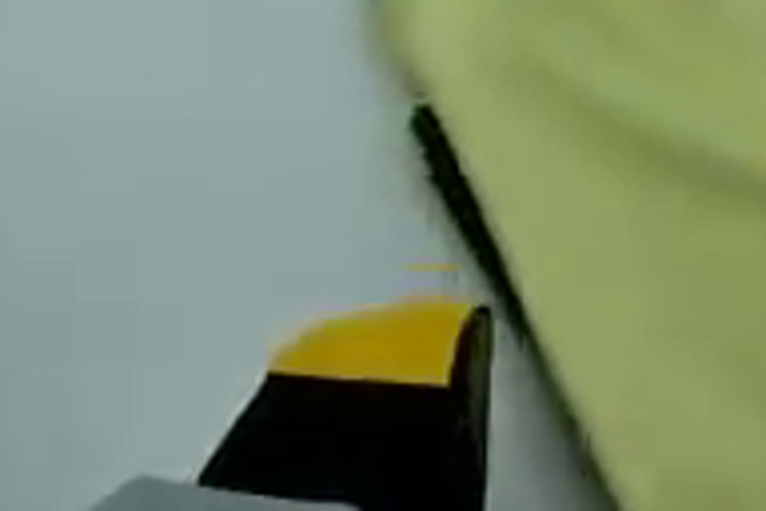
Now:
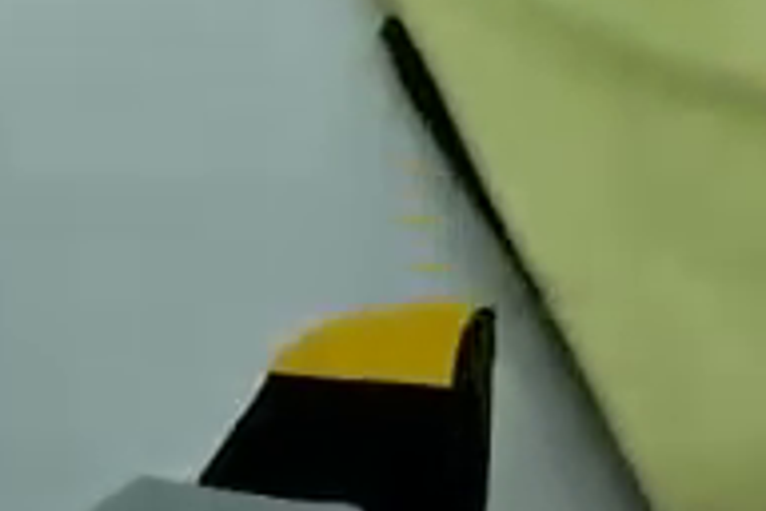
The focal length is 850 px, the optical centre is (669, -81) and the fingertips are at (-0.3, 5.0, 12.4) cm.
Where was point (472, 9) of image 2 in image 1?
[507, 90]
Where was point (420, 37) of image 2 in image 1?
[452, 125]
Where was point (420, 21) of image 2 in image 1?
[452, 105]
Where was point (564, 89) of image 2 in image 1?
[601, 184]
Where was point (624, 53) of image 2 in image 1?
[664, 144]
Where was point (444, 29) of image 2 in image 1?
[477, 114]
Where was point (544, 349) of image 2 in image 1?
[577, 484]
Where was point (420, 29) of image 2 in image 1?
[452, 115]
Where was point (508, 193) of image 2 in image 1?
[539, 299]
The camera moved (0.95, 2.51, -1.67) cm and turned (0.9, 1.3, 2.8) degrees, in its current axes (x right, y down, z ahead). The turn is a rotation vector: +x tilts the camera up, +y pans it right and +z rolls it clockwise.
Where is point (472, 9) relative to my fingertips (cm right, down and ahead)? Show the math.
Same point in image 1: (507, 90)
Lens distortion: small
Corrected for the turn = (507, 90) rotated by (-0.9, -1.3, -2.8) degrees = (495, 113)
Parallax in y = 113 - 9 = 104 px
Pixels from centre = 113 - (-81) = 194 px
Depth = (focal length * move down - pixels from centre * move ahead) / parallax = (850 * 2.51 - 194 * (-1.67)) / 104 = (2133.5 - (-323.98)) / 104 = 2457.48 / 104 = 23.6 cm
Right of the camera: about -5.6 cm
Down from the camera: about 2.6 cm
Offset = (right, down, depth) - fingertips = (-5.6, 2.6, 23.6) - (-0.3, 5.0, 12.4) = (-5.3, -2.4, 11.2) cm
If I closed now, would that point be between the fingertips? no
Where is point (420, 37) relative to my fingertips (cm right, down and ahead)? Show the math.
Same point in image 1: (452, 125)
Lens distortion: small
Corrected for the turn = (452, 125) rotated by (-0.9, -1.3, -2.8) degrees = (441, 151)
Parallax in y = 151 - 37 = 114 px
Pixels from centre = 151 - (-81) = 232 px
Depth = (focal length * move down - pixels from centre * move ahead) / parallax = (850 * 2.51 - 232 * (-1.67)) / 114 = (2133.5 - (-387.44)) / 114 = 2520.94 / 114 = 22.1 cm
Right of the camera: about -6.7 cm
Down from the camera: about 3.2 cm
Offset = (right, down, depth) - fingertips = (-6.7, 3.2, 22.1) - (-0.3, 5.0, 12.4) = (-6.4, -1.8, 9.7) cm
If I closed now, would that point be between the fingertips? no
